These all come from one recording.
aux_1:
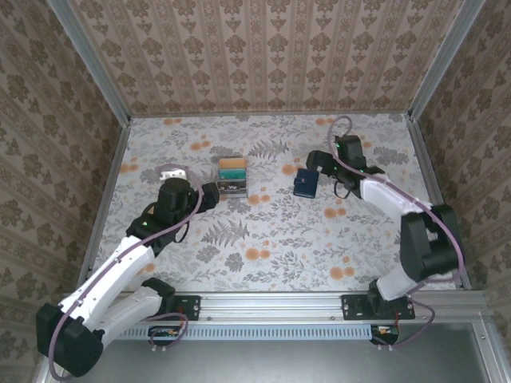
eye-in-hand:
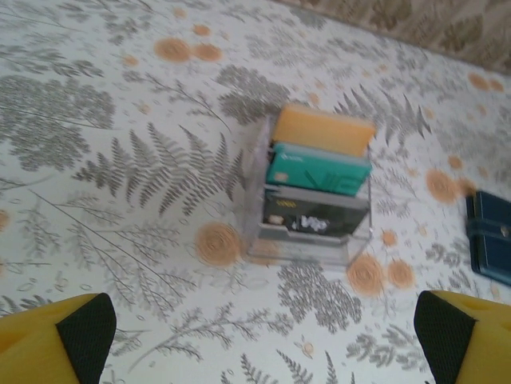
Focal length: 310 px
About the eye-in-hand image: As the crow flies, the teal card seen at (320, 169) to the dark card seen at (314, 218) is 1.7 inches.
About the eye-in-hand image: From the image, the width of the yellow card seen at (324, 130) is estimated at 1.2 inches.
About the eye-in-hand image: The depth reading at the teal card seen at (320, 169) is 10.7 inches.
